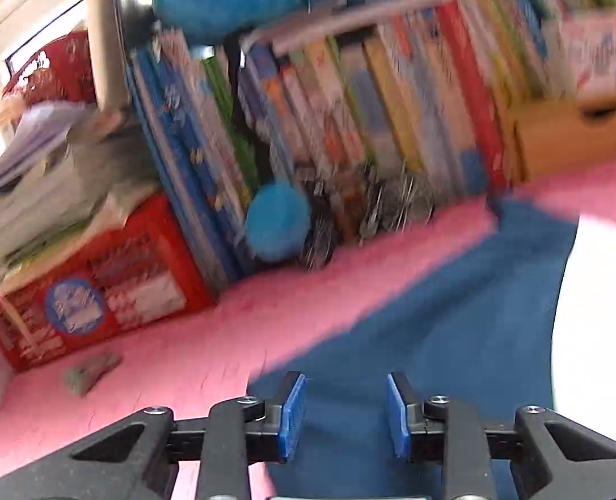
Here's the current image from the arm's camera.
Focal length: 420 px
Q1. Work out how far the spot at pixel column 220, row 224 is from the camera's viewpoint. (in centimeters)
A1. 45.4 centimetres

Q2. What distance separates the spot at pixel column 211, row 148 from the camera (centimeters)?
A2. 42.4 centimetres

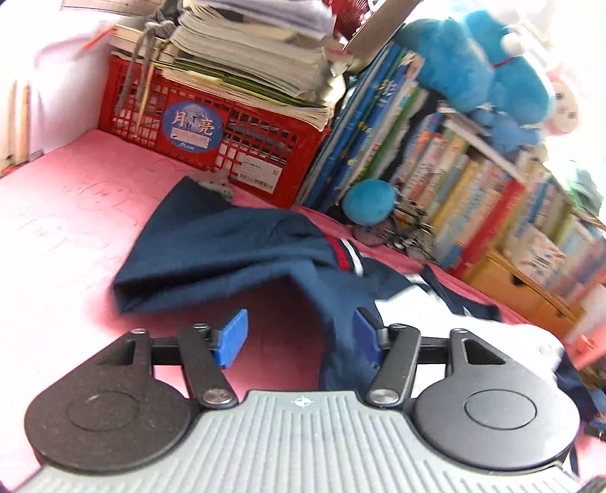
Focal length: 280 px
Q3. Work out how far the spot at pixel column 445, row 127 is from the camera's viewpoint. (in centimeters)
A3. 39.3 centimetres

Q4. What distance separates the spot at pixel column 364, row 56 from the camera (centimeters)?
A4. 32.4 centimetres

